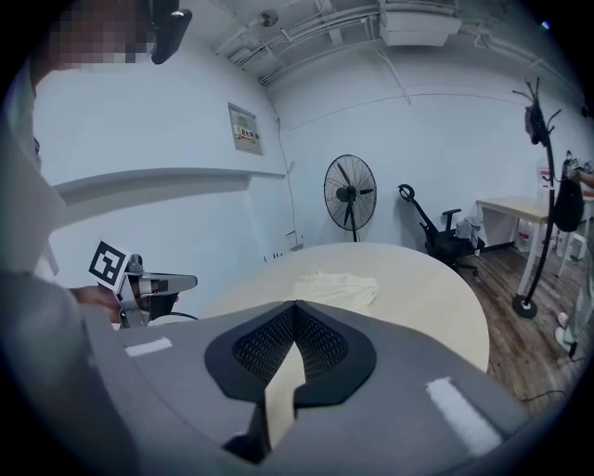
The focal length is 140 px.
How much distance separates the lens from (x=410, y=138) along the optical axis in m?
1.179

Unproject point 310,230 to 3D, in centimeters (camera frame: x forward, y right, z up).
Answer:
(197.1, 17.8, 4.1)

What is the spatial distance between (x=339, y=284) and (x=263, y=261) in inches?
44.56

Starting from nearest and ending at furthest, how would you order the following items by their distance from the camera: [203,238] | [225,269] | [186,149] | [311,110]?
1. [186,149]
2. [203,238]
3. [225,269]
4. [311,110]

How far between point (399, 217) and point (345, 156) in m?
0.989

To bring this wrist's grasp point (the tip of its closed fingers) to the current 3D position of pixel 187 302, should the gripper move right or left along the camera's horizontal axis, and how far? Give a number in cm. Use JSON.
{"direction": "left", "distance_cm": 74.7}

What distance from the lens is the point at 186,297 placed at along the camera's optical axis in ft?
2.468

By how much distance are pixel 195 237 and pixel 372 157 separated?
6.397 ft

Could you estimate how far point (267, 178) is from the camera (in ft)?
5.118

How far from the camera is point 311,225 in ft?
6.395

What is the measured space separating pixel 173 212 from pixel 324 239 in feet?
5.621

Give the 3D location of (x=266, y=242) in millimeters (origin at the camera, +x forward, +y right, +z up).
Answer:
(1521, -342, -102)

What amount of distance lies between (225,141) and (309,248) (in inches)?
44.36

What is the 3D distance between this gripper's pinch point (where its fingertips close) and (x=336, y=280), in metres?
0.427

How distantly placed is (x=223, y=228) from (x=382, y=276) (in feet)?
3.784

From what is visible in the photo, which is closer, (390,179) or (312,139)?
(390,179)

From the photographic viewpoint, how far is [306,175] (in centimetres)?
178.6

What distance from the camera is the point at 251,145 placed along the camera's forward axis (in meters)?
1.302

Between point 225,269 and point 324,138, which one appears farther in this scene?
point 324,138

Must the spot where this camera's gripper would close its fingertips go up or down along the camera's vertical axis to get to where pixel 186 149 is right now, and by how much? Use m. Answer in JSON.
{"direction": "up", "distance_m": 0.613}

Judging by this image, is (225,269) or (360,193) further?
(360,193)

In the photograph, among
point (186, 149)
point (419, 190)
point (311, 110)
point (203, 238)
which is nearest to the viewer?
point (186, 149)

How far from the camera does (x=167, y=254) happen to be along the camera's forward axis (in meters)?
0.695

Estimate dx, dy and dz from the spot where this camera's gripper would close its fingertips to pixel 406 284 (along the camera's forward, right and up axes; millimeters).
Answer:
(270, 364, -117)

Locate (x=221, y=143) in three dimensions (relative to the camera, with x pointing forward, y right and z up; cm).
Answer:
(95.9, -63.2, 73.7)

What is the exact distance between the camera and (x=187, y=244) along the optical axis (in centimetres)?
82.0

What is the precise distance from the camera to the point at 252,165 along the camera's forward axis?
127.7 cm
